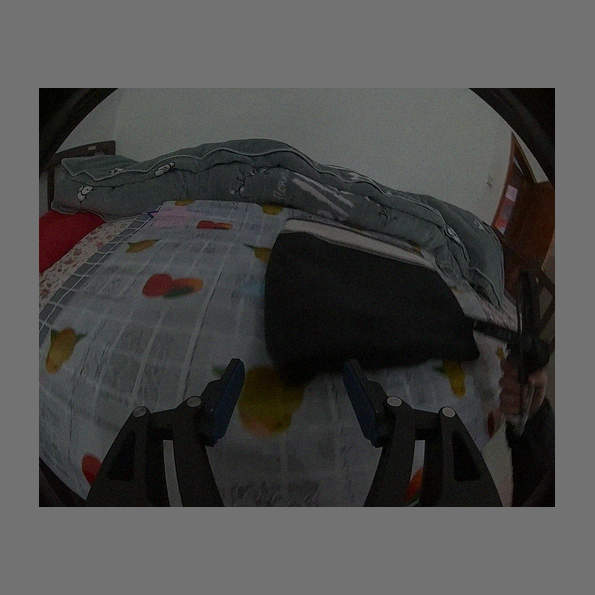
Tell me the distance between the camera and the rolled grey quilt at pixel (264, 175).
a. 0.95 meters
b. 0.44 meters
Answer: b
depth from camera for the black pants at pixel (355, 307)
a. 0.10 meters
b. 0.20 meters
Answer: b
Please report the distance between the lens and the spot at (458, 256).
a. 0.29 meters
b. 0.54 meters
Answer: b
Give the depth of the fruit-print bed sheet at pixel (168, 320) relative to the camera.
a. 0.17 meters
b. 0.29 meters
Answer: a
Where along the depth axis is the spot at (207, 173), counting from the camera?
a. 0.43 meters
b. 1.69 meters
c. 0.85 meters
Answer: a
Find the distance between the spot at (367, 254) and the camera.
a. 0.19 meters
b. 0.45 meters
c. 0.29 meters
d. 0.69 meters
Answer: c
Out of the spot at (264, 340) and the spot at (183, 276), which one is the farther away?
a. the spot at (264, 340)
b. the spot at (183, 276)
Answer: b
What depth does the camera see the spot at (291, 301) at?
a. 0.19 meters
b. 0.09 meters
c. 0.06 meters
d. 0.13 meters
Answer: a
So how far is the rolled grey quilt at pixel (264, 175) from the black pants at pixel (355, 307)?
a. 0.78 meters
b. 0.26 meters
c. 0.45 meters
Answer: c
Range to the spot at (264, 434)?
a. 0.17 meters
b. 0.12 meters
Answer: b
